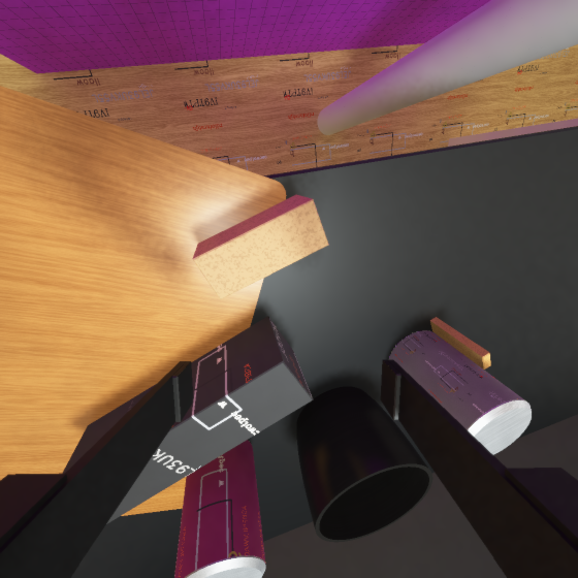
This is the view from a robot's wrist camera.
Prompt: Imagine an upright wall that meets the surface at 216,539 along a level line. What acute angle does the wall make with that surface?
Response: around 0°

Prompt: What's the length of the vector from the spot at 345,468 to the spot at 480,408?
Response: around 12.6cm

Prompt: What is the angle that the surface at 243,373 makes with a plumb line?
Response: around 0°

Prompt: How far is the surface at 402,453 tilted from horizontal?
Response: around 89°

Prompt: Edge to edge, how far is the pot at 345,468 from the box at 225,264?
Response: around 18.3cm

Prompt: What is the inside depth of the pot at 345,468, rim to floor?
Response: around 9.7cm

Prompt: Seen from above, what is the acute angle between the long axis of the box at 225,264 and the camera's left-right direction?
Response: around 23°

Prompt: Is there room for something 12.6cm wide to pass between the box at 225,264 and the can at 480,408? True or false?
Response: true

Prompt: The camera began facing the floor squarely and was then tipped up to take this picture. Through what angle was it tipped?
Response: around 29°

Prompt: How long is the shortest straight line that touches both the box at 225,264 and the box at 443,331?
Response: around 19.2cm

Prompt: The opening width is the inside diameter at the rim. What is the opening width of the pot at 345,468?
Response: around 11.8cm

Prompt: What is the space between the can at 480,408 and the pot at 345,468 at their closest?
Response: around 3.1cm

